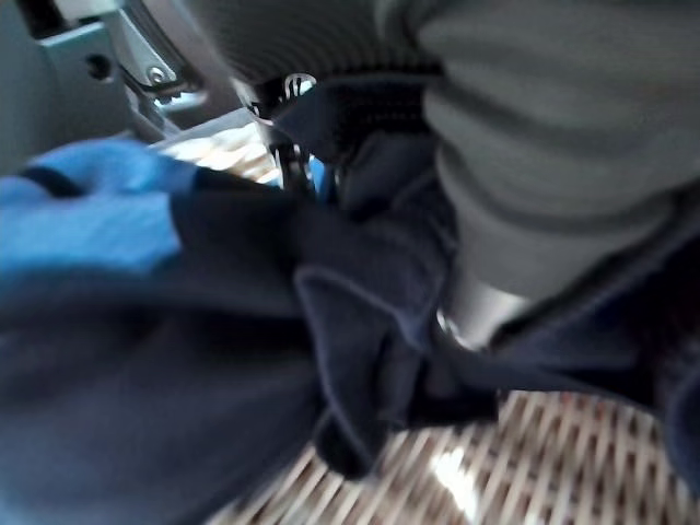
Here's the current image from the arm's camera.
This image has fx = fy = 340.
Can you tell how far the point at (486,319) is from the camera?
Approximately 8.2 cm.

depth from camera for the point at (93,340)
Approximately 7.2 cm.

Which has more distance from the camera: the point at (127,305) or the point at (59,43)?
The point at (59,43).

